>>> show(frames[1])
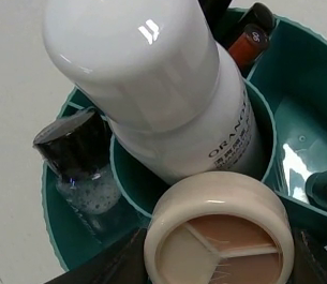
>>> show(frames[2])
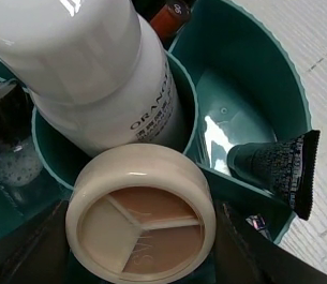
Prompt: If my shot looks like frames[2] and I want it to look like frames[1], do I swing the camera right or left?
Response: Left

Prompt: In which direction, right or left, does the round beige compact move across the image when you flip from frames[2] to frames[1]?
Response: Right

